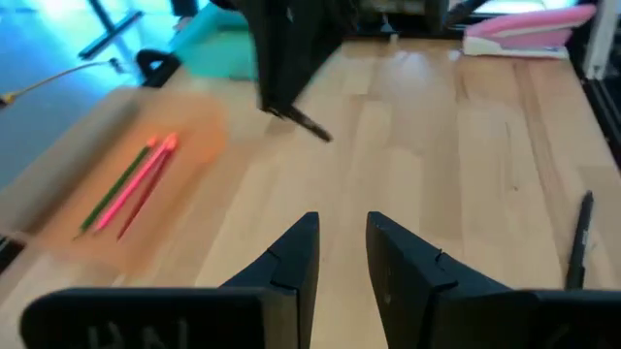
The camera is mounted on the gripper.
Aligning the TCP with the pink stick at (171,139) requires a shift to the left.
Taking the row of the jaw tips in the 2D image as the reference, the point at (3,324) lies below it.
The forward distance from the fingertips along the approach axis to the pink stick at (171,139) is 38 centimetres.
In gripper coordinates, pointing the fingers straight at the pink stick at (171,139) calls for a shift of 23 centimetres to the left and 5 centimetres down.
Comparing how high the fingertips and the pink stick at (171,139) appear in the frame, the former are lower.
